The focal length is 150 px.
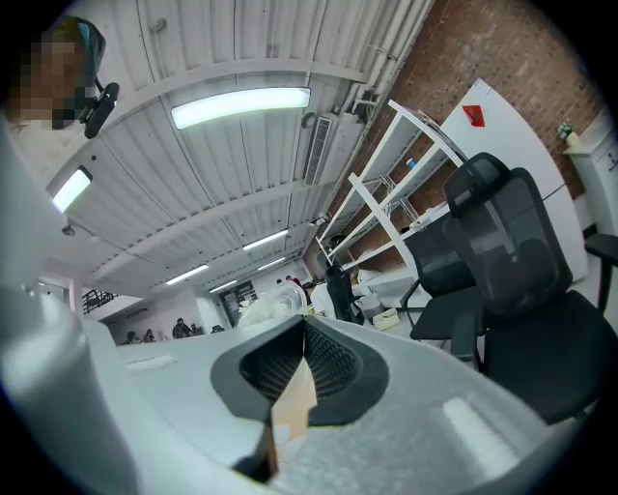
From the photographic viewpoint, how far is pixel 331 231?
10.156 ft

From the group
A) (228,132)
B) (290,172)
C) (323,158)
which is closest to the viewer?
(228,132)

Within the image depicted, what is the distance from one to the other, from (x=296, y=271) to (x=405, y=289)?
4268 mm

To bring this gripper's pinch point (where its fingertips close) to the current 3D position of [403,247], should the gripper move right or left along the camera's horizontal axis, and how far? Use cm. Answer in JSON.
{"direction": "right", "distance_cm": 108.1}

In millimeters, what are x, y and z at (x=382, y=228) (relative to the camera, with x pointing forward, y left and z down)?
(2311, -1314, -266)

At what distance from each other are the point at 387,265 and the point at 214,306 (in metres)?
5.84

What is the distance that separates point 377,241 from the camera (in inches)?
99.48

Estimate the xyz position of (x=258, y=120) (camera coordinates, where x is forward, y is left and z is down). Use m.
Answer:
(1.354, 0.554, -1.444)

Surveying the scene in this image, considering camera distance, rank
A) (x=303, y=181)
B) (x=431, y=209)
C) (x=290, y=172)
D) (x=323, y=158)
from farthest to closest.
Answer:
1. (x=303, y=181)
2. (x=290, y=172)
3. (x=323, y=158)
4. (x=431, y=209)

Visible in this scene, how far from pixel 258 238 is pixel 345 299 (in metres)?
3.25

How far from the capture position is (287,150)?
6.451ft

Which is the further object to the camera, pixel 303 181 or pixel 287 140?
pixel 303 181

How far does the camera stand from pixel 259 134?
1.53 metres

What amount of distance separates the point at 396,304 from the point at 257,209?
9.870 feet

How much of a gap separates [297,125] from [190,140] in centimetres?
133.8

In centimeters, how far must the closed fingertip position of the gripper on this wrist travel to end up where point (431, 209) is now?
167.1

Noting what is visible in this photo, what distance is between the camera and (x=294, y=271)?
5.67m

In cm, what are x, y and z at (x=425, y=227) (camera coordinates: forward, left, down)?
(110.0, -108.2, -15.0)

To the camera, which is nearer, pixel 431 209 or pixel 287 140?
pixel 431 209

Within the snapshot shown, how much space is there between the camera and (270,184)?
246.8cm

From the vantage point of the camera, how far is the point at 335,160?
2140 millimetres

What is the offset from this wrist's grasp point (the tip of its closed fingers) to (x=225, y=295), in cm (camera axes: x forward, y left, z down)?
(469.3, 294.1, 182.4)

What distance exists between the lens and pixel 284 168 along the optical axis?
89.99 inches

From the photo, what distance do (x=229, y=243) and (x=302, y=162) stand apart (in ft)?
8.70

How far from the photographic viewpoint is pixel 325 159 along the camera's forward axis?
2.10 m

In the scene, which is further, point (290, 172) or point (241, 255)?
point (241, 255)

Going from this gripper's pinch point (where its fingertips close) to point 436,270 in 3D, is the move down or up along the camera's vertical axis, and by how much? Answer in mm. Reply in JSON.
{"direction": "down", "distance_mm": 139}
